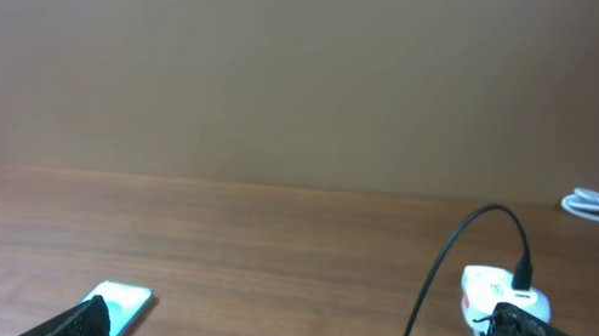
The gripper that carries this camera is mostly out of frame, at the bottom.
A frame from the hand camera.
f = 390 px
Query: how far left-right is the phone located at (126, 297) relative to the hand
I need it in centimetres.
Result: left: 18.6
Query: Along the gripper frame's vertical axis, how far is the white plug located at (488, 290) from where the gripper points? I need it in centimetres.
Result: down: 17.7
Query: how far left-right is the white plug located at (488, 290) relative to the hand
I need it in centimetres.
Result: right: 17.4
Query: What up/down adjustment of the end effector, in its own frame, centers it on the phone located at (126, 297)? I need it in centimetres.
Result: down: 22.1
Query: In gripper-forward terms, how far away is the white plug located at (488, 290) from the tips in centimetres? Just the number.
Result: 21.6
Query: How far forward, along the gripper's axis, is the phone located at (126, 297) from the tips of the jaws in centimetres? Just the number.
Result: 25.3
